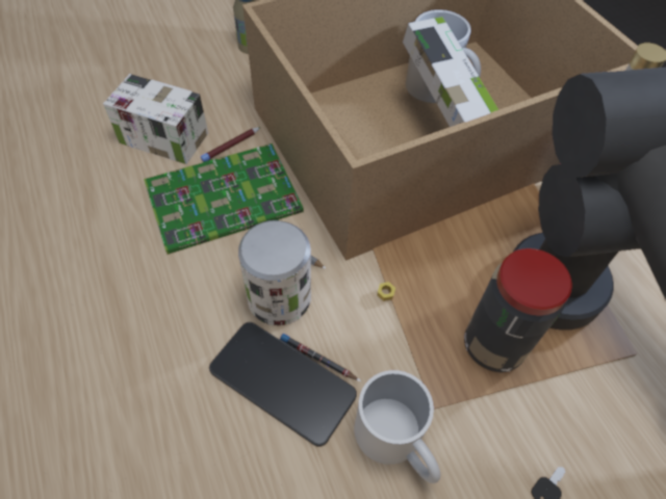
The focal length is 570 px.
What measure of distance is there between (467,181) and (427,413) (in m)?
0.291

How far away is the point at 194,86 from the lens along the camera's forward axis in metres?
0.877

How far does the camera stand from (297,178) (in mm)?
776

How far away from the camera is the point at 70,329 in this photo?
0.647 m

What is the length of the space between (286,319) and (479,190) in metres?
0.295

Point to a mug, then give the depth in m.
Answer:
(396, 419), 0.594 m

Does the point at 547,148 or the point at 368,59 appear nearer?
the point at 547,148

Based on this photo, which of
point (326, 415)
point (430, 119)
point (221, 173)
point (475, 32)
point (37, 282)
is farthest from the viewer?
point (475, 32)

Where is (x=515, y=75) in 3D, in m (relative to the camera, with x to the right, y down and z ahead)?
(0.285, -0.272, 0.891)

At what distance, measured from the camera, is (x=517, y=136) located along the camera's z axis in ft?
2.177

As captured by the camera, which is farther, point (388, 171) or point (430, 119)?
point (430, 119)

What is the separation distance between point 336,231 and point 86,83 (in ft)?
1.579

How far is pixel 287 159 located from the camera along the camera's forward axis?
30.92 inches

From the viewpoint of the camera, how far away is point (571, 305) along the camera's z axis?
63.6 cm

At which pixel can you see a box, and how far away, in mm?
(157,117), 732 mm

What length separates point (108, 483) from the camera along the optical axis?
556 millimetres

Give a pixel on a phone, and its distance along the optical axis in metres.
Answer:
[284, 383], 0.609 metres

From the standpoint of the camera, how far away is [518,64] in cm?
87.6

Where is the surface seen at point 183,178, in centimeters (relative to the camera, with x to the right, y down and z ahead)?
(-19.9, -9.5, 76.2)

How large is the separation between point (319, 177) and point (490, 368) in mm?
290
